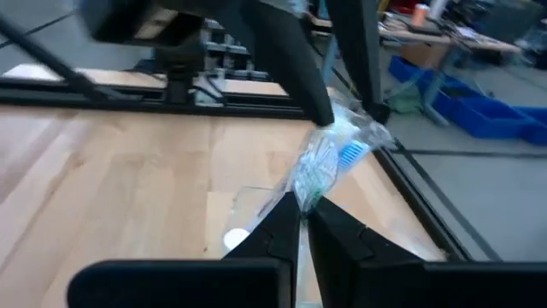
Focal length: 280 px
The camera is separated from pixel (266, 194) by 0.4 m.
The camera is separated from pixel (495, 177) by 2.0 m.
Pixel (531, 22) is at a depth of 2.7 m.
